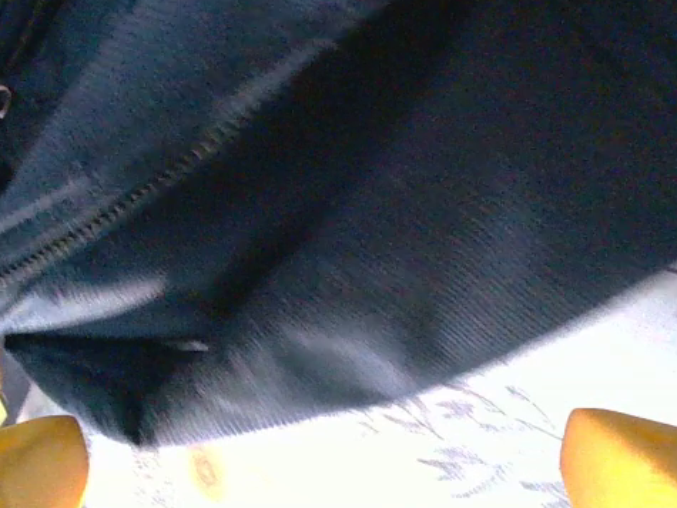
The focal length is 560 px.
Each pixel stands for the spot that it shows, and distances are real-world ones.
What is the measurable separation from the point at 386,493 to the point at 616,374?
0.291ft

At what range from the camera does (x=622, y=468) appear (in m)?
0.079

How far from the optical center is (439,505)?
6.77 inches

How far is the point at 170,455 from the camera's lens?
0.911 feet

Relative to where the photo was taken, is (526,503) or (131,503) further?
(131,503)

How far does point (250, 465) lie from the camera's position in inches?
9.17

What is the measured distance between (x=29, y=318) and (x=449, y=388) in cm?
11.0

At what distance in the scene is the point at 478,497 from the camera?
0.532 ft

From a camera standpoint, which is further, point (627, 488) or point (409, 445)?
point (409, 445)

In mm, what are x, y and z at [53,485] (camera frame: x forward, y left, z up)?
(84, 43, -35)

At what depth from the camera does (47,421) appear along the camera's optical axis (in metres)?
0.086

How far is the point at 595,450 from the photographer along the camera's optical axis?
8.6 centimetres

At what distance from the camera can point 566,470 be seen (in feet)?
0.316

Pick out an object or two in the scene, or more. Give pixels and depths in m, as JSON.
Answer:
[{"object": "desk", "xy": [456, 460], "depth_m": 0.164}]

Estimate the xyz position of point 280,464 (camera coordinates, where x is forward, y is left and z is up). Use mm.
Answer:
(219, 23, -82)

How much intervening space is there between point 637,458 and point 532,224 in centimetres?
3.4

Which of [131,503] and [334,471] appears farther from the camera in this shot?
[131,503]
